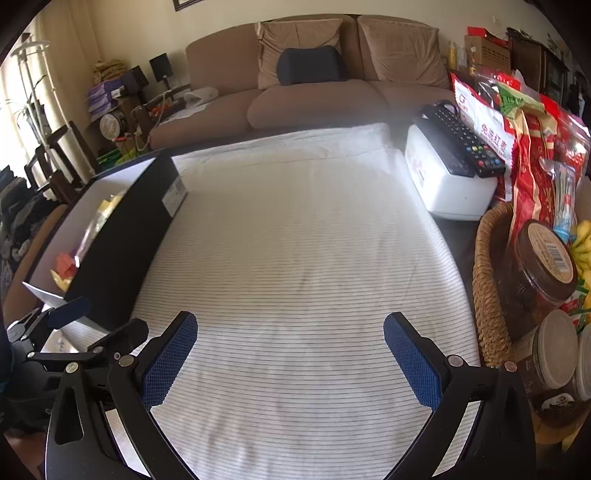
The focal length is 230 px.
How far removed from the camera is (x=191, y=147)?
1015mm

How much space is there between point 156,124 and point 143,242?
1122 mm

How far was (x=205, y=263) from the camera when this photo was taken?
0.315 m

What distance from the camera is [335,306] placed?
9.59 inches

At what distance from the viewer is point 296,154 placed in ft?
1.543

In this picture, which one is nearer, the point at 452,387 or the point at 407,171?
the point at 452,387

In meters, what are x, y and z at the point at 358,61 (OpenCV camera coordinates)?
(0.428, -1.154, 1.036)

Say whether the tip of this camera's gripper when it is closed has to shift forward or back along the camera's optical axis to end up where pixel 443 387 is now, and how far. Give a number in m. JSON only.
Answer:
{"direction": "back", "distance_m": 0.078}

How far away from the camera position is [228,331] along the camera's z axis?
0.798ft

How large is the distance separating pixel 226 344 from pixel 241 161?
1.309ft

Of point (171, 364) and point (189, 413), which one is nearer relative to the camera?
point (171, 364)

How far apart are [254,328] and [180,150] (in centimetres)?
112.4

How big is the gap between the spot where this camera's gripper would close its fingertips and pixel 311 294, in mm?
134

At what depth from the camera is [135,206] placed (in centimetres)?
29.2

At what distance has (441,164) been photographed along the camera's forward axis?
0.233 meters

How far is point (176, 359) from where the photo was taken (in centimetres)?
8.2

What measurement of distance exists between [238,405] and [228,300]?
0.422ft

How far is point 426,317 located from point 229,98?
4.537ft

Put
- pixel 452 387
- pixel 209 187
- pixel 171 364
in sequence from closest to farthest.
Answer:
pixel 452 387
pixel 171 364
pixel 209 187

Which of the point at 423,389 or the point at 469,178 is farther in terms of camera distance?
the point at 469,178

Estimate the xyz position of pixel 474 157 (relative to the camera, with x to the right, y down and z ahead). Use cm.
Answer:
(23.2, -11.1, 19.9)

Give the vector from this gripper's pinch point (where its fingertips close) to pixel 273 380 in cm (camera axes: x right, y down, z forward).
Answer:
(-1.8, 10.0, 7.0)

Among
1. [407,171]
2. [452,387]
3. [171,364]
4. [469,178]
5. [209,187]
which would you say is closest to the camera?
[452,387]

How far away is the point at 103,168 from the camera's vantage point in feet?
4.033

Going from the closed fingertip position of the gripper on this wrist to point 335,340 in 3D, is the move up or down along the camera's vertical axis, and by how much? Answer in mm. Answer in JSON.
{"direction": "down", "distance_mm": 63}

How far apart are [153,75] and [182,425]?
212.8 cm

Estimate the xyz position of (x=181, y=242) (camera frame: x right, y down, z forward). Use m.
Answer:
(-0.182, -0.004, 0.351)
